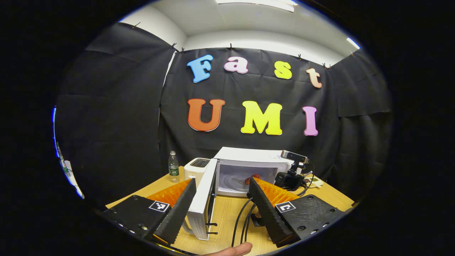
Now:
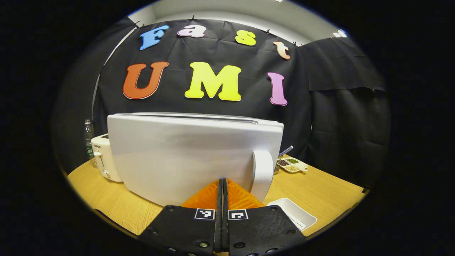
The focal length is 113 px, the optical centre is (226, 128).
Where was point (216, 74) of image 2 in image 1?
[263, 112]
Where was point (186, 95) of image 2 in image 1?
[242, 131]
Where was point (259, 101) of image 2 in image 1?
[296, 134]
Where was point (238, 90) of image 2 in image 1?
[280, 125]
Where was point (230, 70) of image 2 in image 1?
[274, 108]
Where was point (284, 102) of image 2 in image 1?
[315, 133]
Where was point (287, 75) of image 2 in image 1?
[319, 105]
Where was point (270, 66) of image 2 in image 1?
[305, 99]
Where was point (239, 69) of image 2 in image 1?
[280, 106]
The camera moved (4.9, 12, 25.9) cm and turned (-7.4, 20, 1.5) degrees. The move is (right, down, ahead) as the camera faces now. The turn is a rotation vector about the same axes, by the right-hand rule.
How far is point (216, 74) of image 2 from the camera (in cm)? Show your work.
Same point in image 1: (263, 112)
Lens distortion: too large to triangulate
Depth by eye ≈ 63.7 cm
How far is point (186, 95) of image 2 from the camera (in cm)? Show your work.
Same point in image 1: (242, 131)
Lens distortion: too large to triangulate
Depth by eye ≈ 60.4 cm
